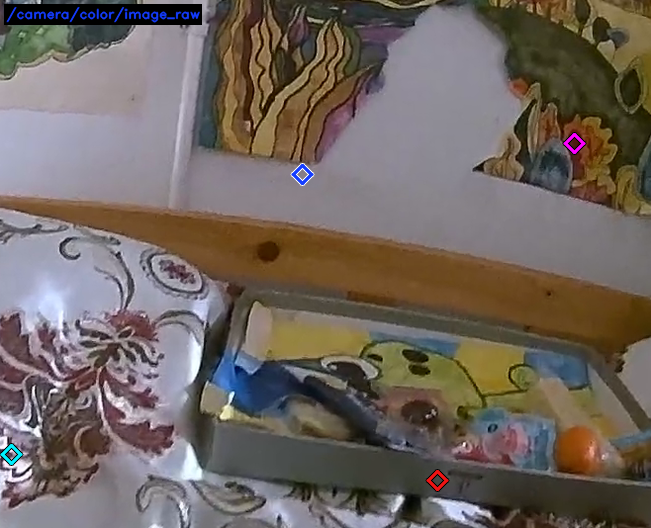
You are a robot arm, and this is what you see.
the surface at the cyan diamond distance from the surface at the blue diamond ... 45.2cm
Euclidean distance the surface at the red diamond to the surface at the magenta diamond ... 47.5cm
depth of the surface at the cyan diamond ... 37.9cm
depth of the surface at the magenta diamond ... 78.7cm
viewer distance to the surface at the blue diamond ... 75.4cm
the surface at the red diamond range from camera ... 46.1cm
